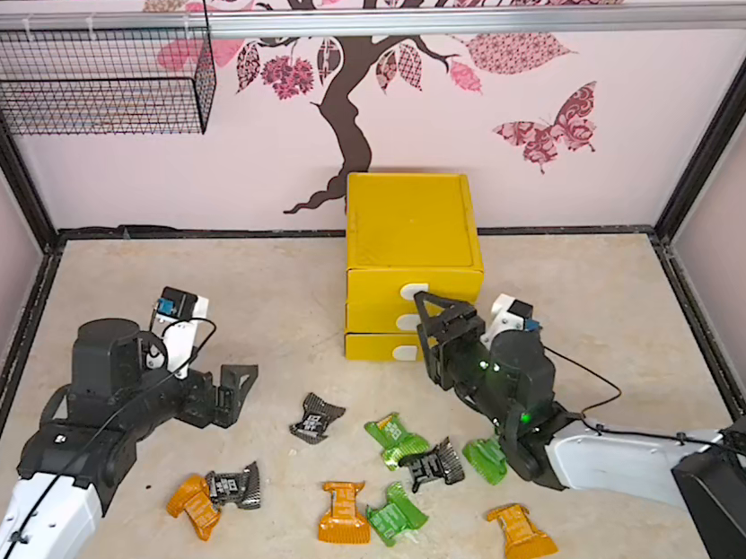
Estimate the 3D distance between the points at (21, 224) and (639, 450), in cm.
108.2
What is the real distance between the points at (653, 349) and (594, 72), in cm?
45.9
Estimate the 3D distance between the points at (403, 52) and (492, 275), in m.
0.415
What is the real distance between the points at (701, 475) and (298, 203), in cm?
87.4
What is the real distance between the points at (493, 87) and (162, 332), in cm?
69.4
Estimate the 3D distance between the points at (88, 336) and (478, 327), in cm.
44.7
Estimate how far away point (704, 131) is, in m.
1.106
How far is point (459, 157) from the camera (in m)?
1.172
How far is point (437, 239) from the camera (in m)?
0.922
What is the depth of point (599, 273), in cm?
118.1
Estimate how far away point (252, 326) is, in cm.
110.2
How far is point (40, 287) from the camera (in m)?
1.231
